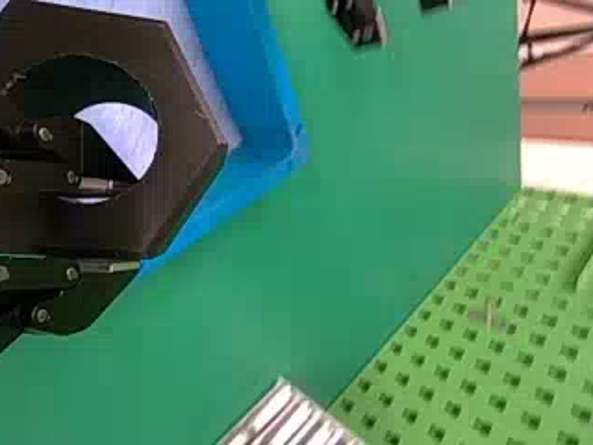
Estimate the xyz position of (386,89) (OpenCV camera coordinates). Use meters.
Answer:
(0.143, -0.210, 0.634)

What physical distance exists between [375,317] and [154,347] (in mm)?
418

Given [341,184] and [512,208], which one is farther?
[512,208]

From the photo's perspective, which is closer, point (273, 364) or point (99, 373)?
point (99, 373)

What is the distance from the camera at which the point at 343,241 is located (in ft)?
2.121

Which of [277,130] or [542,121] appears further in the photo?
[542,121]

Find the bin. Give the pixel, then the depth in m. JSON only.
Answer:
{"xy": [264, 91], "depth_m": 0.389}

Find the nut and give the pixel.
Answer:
[184,139]

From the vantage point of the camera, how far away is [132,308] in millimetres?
445

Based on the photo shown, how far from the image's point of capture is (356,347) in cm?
72.7

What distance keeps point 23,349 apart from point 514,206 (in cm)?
103.8

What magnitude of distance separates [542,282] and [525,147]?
794 mm

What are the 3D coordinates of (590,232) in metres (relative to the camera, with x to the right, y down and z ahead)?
(0.640, 0.023, 0.857)

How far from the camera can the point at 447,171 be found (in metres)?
0.802

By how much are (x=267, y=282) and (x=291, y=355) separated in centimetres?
14.0

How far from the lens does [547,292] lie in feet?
2.514

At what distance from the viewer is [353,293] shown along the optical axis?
27.07 inches

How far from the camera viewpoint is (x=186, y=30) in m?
0.400

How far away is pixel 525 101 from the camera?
1.778 m
